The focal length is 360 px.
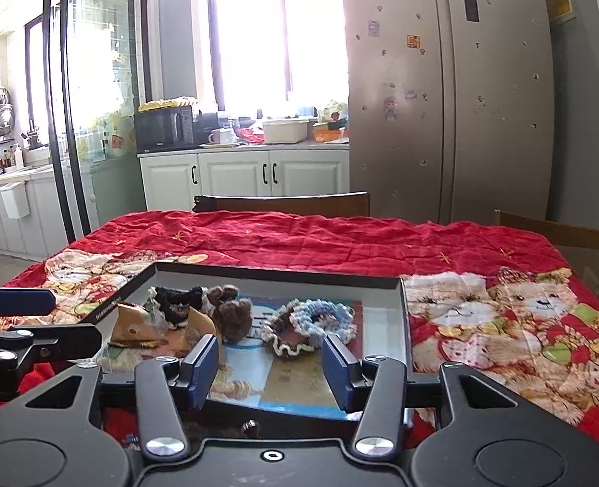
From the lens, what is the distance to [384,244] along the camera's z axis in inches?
23.17

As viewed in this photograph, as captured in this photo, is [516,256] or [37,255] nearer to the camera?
[516,256]

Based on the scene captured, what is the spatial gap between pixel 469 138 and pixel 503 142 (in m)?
0.156

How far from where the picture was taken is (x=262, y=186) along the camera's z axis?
197.2 cm

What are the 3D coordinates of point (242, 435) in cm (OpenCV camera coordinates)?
(-3.6, 12.8, 21.1)

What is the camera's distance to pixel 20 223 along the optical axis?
240.6 cm

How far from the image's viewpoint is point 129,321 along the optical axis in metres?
0.329

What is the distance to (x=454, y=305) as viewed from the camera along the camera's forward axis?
1.308 ft

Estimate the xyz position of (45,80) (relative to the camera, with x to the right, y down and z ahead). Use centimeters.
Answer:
(-134.6, -90.2, 141.7)

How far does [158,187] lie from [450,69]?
1804 millimetres

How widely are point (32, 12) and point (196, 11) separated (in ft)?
6.996

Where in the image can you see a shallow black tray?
(400, 318)

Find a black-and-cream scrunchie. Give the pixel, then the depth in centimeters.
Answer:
(173,306), 37.9 centimeters

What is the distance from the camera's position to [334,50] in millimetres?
2026

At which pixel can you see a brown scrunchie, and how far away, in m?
(230, 314), 0.333 m

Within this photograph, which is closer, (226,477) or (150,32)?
(226,477)

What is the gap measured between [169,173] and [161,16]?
1.250 metres

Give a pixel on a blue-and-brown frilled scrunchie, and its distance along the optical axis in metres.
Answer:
[312, 320], 0.345 metres

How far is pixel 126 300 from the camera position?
389 millimetres

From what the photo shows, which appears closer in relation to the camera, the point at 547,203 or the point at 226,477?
the point at 226,477

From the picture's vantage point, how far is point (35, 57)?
2581mm
